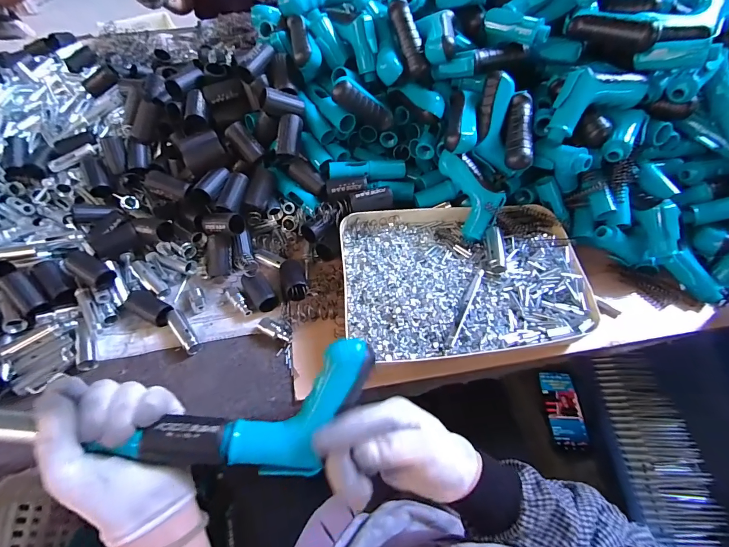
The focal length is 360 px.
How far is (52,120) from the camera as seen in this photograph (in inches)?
27.20

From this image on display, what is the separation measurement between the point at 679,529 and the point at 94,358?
89.8cm

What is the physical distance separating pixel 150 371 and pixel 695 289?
0.764 metres

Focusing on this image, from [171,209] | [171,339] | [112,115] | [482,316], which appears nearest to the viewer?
[482,316]

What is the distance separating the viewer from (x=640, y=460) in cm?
60.2

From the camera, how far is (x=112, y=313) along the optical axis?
52.3 cm

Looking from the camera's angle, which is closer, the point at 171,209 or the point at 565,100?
the point at 565,100

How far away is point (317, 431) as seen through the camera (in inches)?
11.23

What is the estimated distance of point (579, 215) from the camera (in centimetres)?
53.4

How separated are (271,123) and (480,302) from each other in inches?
15.87

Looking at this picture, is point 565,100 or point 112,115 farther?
point 112,115

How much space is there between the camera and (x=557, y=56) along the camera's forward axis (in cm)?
52.7

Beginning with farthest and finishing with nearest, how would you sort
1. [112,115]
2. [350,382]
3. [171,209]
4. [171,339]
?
[112,115] → [171,209] → [171,339] → [350,382]

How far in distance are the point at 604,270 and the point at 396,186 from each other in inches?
13.80

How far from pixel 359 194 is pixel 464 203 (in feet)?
0.544

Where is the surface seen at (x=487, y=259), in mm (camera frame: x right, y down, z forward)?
(172, -19, 504)

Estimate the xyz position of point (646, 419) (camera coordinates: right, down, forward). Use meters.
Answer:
(0.498, 0.256, 0.632)

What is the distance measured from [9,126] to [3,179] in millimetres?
119

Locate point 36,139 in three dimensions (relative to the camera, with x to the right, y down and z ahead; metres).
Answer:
(-0.618, -0.253, 0.678)

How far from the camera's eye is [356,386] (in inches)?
11.63

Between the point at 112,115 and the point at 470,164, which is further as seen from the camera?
the point at 112,115

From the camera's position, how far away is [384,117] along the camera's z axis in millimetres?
542

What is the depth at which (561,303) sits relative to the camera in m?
0.466
